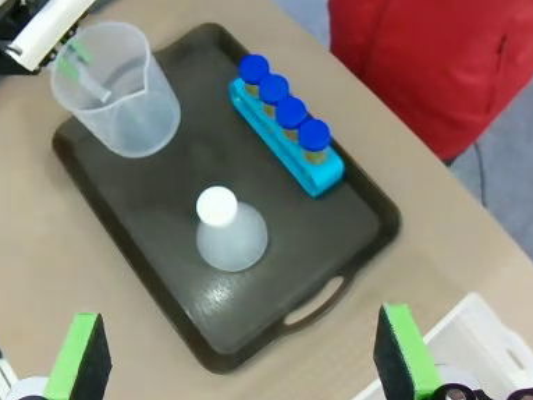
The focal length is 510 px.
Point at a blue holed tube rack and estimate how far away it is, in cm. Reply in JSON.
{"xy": [299, 138], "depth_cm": 51.8}
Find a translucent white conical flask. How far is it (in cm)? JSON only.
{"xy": [244, 243], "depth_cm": 54.2}
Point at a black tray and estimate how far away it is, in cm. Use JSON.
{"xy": [226, 314], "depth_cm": 57.4}
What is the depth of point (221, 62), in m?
0.692
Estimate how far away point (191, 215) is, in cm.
61.9
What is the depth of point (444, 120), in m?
0.684
